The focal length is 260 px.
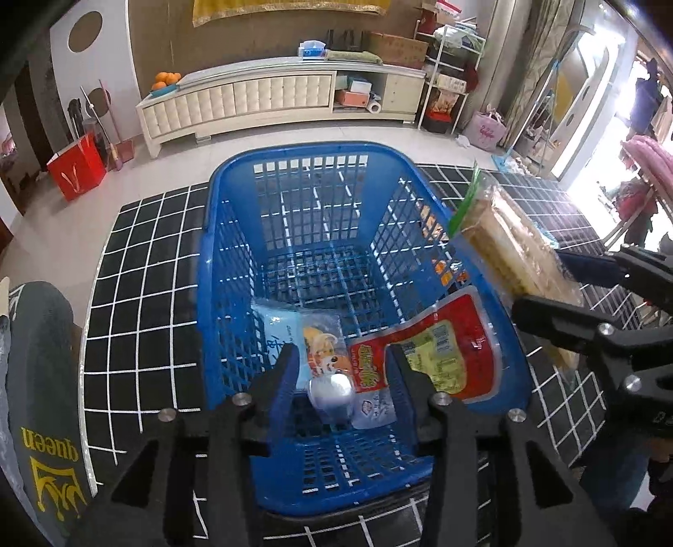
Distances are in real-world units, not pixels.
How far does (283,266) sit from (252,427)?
0.776ft

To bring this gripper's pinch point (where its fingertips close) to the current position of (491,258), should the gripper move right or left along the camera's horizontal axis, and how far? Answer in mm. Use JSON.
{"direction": "right", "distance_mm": 64}

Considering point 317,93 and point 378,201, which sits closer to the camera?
point 378,201

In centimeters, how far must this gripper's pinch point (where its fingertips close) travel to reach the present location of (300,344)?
8.1

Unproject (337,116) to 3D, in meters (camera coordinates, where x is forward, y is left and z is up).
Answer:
(1.321, 0.016, 0.986)

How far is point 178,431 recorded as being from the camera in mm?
57

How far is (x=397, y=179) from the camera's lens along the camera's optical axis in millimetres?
226

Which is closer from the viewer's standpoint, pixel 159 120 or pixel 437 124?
pixel 159 120

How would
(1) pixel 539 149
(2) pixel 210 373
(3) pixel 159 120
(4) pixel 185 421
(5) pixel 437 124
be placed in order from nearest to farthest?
(4) pixel 185 421 → (2) pixel 210 373 → (3) pixel 159 120 → (5) pixel 437 124 → (1) pixel 539 149

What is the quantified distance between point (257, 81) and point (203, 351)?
1.44 metres

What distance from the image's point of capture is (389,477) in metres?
0.09

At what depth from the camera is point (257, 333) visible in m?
0.20

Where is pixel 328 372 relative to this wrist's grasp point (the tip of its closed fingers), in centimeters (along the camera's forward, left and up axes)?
(6.7, 0.9, -3.7)

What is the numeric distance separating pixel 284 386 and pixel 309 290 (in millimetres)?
189

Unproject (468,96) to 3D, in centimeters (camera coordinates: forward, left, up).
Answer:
(124.9, -86.9, 125.4)

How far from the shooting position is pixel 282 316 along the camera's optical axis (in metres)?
0.21

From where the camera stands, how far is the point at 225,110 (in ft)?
3.54

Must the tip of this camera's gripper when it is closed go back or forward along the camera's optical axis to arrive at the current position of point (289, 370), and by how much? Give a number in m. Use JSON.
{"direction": "back", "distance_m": 0.028}

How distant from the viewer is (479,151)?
1.45m

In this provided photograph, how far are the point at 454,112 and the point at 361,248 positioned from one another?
5.632 feet

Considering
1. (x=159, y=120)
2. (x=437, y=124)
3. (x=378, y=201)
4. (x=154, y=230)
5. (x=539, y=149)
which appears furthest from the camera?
(x=539, y=149)

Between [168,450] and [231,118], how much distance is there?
1542 mm

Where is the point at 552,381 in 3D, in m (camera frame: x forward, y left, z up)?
(0.236, -0.280, -0.132)

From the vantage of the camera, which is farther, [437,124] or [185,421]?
[437,124]

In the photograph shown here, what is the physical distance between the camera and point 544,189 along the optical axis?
1.622ft

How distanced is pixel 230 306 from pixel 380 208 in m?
0.18

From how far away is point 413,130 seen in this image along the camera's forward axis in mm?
1445
